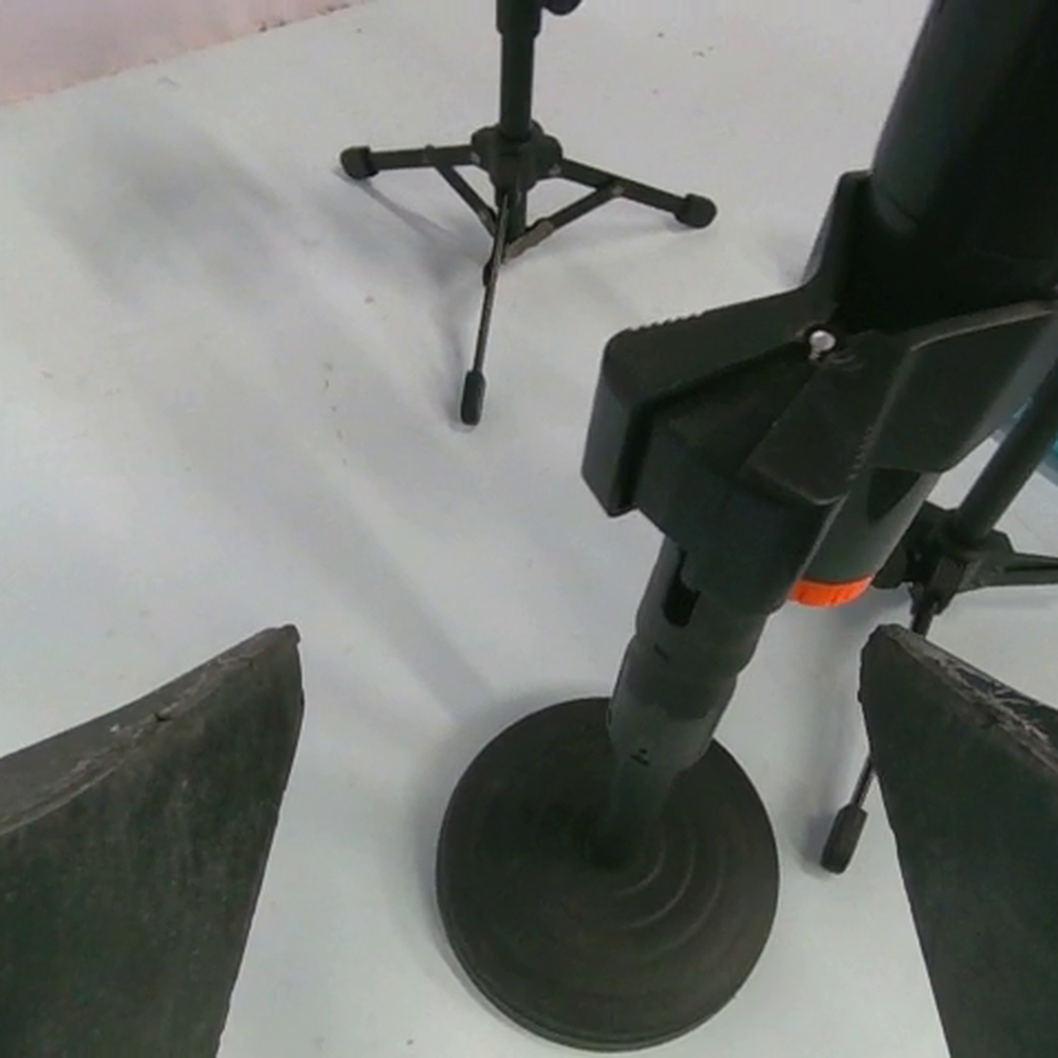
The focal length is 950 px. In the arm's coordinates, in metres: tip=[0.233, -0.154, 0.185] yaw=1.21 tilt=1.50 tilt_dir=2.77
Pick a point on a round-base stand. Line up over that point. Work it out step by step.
Round-base stand: at (607, 953)
Spot straight below the gripper: (544, 923)
Error right in the picture ≈ 0.019 m
Error up in the picture ≈ -0.009 m
Picture right, in the arm's axes = (cos(yaw), sin(yaw)) = (cos(1.21), sin(1.21)) = (0.353, 0.936)
Picture up, in the arm's axes = (-sin(yaw), cos(yaw)) = (-0.936, 0.353)
Move = error right × picture right + error up × picture up = 0.019 × (0.353, 0.936) + (-0.009) × (-0.936, 0.353) = (0.015, 0.015) m
Target = tip + move = (0.233, -0.154) + (0.015, 0.015) = (0.248, -0.139) m
Length of the move = √(0.015² + 0.015²) = 0.021 m
Already lined up (within 0.02 m)? 0.021 ≥ 0.02, so no
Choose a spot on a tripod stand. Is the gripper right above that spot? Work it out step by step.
Tripod stand: at (516, 153)
Spot straight below the gripper: (544, 923)
Error right in the picture ≈ -0.021 m
Error up in the picture ≈ 0.310 m
Picture right, in the arm's axes = (cos(yaw), sin(yaw)) = (cos(1.21), sin(1.21)) = (0.353, 0.936)
Picture up, in the arm's axes = (-sin(yaw), cos(yaw)) = (-0.936, 0.353)
Move = error right × picture right + error up × picture up = -0.021 × (0.353, 0.936) + 0.310 × (-0.936, 0.353) = (-0.298, 0.090) m
Target = tip + move = (0.233, -0.154) + (-0.298, 0.090) = (-0.065, -0.064) m
Length of the move = √((-0.298)² + 0.090²) = 0.311 m
Lined up (within 0.02 m)? 0.311 ≥ 0.02, so no
